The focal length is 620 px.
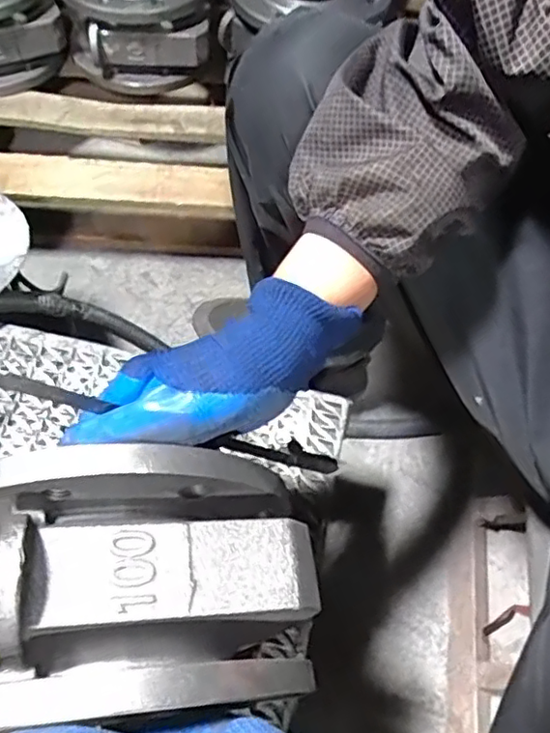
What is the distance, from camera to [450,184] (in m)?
0.318

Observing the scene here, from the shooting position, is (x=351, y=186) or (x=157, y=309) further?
(x=157, y=309)

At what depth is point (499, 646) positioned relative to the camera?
0.655 metres

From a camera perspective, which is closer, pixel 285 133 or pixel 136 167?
pixel 285 133

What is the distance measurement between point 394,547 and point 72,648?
1.598 feet

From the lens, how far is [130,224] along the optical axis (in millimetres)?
878

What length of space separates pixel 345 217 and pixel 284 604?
0.649 feet

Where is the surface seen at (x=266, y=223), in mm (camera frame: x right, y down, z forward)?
(-7, -112, 480)

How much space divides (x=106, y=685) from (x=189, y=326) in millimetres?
624

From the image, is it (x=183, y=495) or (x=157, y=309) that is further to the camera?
(x=157, y=309)

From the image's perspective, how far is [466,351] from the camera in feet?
1.371

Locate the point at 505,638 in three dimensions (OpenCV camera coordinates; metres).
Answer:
(0.242, 0.287, 0.657)

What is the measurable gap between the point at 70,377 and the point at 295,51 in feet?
1.101

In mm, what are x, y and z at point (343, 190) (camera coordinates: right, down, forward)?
(36, -92, 324)

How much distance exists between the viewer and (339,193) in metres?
0.325

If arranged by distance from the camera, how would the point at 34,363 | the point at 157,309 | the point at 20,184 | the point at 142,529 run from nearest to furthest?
the point at 142,529
the point at 34,363
the point at 20,184
the point at 157,309

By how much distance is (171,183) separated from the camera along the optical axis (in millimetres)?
790

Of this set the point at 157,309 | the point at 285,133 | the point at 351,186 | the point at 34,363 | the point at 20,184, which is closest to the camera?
the point at 351,186

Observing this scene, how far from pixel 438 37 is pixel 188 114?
2.002 feet

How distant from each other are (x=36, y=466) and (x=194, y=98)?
36.60 inches

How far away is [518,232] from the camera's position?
392 mm

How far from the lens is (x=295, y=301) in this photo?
1.045 feet

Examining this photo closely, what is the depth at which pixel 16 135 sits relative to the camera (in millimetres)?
870
